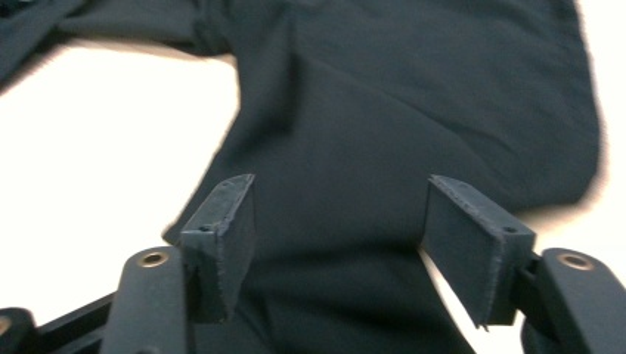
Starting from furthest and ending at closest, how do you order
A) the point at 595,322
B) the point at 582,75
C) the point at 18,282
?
the point at 582,75
the point at 18,282
the point at 595,322

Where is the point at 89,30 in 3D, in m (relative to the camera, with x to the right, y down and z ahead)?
(-0.193, -0.129, 0.277)

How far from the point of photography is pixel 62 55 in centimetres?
27.4

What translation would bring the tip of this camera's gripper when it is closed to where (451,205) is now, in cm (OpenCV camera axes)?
(2.8, -0.1, -2.8)

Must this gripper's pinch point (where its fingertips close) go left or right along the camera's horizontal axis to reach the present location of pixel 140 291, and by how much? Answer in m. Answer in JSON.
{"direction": "left", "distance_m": 0.040}

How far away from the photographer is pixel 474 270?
0.245 feet

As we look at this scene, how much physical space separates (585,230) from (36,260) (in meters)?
0.297

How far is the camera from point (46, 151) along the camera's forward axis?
0.704 ft

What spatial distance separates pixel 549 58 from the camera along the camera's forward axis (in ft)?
0.790

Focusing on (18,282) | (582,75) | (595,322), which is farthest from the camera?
(582,75)

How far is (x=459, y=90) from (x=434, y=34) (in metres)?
0.064

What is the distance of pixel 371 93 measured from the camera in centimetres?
22.2

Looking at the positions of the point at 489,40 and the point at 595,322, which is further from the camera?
the point at 489,40

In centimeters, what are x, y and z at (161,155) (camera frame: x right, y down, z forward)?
(-9.8, -1.5, 21.0)

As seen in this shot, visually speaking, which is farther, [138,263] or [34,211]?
[34,211]

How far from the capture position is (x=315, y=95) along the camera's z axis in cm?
22.3

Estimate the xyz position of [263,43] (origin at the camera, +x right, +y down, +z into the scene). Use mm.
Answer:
(-39, -108, 256)

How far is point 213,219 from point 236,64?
206 mm

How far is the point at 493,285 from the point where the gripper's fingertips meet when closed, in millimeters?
55

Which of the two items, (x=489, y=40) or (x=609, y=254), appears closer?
(x=609, y=254)

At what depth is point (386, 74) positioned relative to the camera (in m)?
0.240

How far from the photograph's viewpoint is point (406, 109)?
21.6 centimetres

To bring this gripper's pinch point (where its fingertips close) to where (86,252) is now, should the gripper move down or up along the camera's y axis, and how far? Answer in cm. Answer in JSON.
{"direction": "down", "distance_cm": 3.3}

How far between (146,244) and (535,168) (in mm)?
231

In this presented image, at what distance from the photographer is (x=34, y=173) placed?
0.672 feet

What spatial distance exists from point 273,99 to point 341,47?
0.265ft

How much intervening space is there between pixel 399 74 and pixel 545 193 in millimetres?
125
